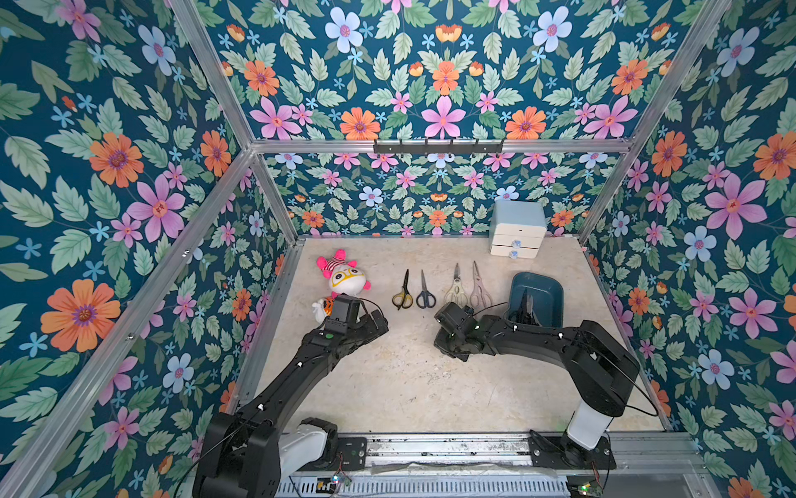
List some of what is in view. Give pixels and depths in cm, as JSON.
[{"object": "black yellow scissors", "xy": [404, 299], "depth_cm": 103.6}, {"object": "pink scissors", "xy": [479, 297], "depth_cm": 105.0}, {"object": "dark blue scissors", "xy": [425, 298], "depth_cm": 104.8}, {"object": "small white drawer cabinet", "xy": [516, 228], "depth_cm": 106.0}, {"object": "teal plastic storage box", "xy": [533, 297], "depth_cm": 104.2}]
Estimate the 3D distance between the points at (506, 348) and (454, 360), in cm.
33.4
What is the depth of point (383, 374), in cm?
88.3
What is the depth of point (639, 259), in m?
0.958
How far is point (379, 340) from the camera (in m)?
0.949
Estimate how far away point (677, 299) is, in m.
0.823
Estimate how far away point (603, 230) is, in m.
1.148
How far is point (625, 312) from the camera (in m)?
1.028
